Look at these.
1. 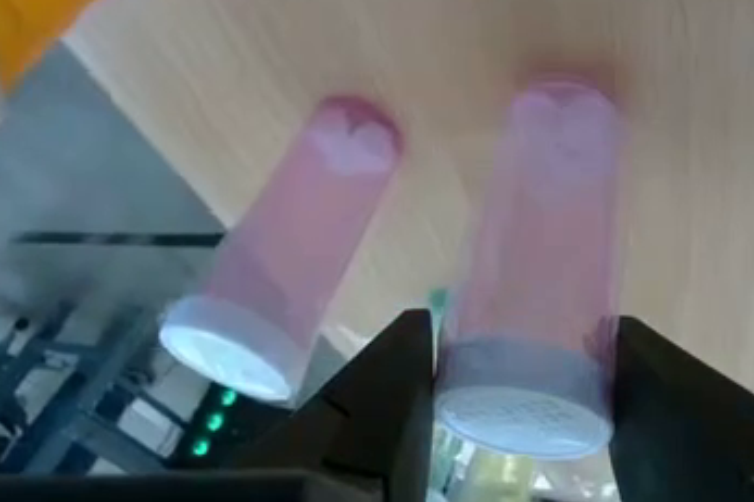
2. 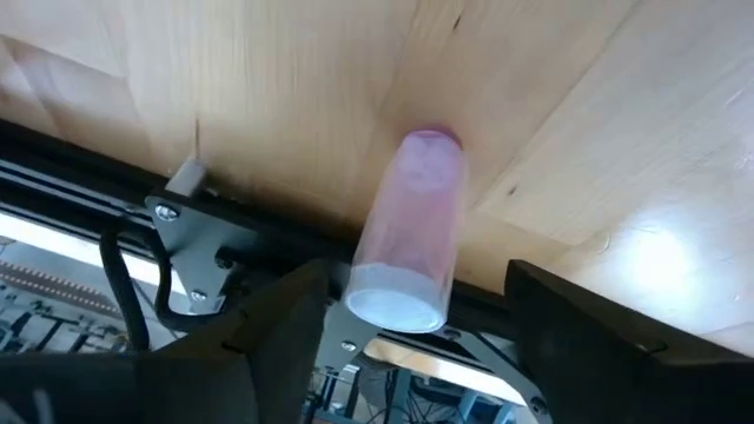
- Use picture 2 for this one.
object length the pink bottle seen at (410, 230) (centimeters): 6.4
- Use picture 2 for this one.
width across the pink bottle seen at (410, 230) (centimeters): 2.5
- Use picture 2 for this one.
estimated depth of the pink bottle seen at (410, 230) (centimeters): 10.1
